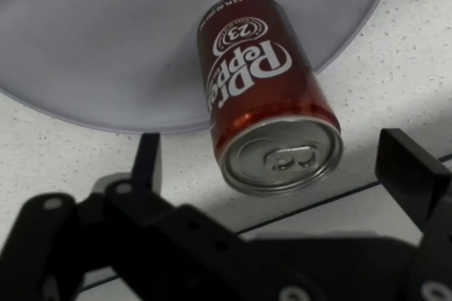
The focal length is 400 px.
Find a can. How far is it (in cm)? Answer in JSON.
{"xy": [274, 124], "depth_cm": 16.5}
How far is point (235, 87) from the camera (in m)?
0.18
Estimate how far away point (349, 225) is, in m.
0.37
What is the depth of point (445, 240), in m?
0.08
